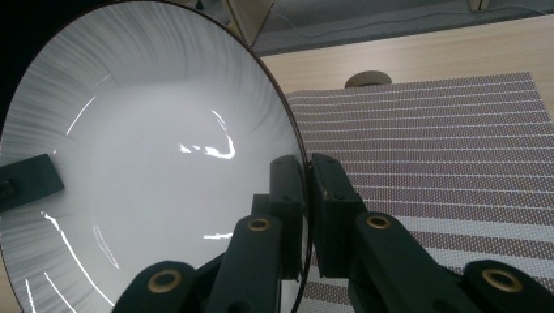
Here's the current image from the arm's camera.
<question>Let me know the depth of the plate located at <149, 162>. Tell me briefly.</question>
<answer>Looking through the camera, the plate located at <149, 162> is about 0.167 metres away.</answer>
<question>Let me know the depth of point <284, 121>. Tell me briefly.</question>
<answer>Looking through the camera, point <284, 121> is about 0.116 metres away.</answer>
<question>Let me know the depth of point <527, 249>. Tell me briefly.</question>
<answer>Looking through the camera, point <527, 249> is about 0.180 metres away.</answer>
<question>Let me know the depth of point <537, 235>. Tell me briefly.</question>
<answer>Looking through the camera, point <537, 235> is about 0.183 metres away.</answer>
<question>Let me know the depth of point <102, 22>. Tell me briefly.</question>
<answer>Looking through the camera, point <102, 22> is about 0.126 metres away.</answer>
